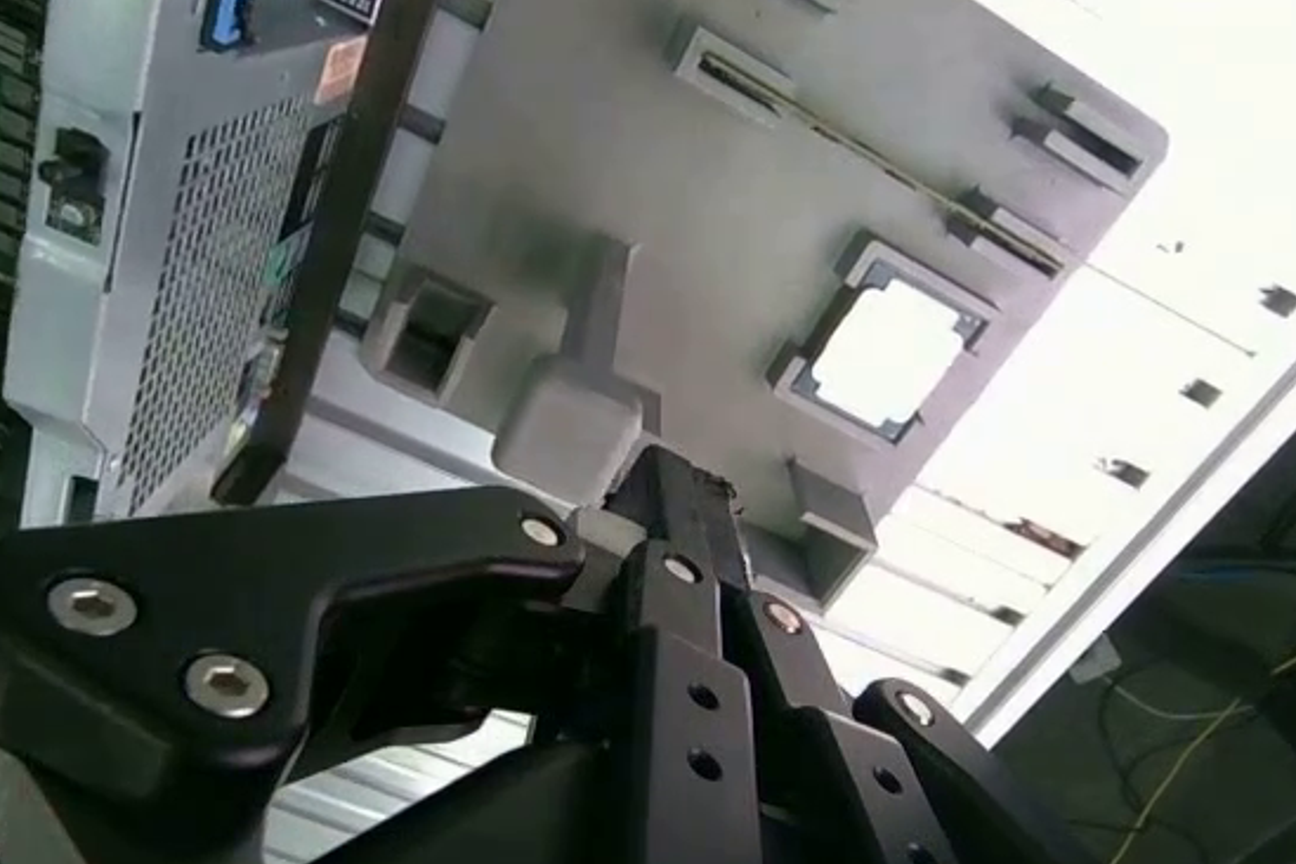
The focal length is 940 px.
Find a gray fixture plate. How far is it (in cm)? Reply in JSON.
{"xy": [577, 140], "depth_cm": 31.4}
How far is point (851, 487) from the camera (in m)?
0.380
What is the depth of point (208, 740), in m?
0.065
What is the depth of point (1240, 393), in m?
0.358
